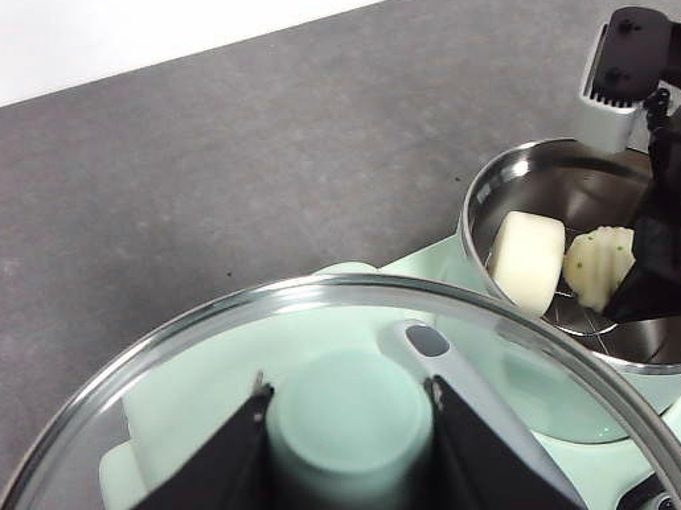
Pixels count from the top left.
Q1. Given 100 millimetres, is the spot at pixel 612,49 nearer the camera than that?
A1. No

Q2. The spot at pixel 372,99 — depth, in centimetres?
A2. ~61.0 centimetres

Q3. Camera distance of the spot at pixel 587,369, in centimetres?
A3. ~16.5 centimetres

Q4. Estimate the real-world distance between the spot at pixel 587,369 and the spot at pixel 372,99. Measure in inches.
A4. ~19.1 inches

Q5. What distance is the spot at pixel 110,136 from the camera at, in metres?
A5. ~0.560 metres

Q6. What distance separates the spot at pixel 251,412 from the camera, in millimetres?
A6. ~104 millimetres

